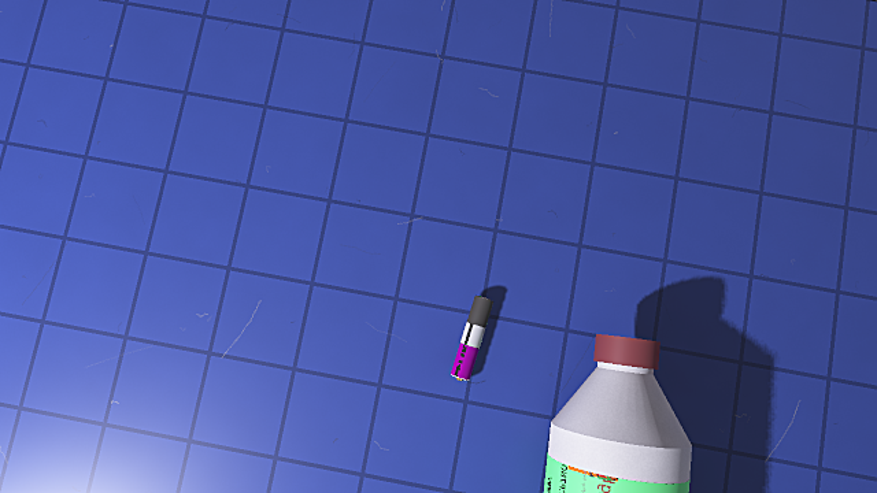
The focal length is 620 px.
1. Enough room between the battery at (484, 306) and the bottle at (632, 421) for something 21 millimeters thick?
yes
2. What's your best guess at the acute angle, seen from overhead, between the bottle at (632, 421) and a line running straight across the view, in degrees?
roughly 83°
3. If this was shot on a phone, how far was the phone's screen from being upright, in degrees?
roughly 83°
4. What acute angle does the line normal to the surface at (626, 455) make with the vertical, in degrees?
roughly 9°
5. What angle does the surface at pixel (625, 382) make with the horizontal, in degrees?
roughly 36°
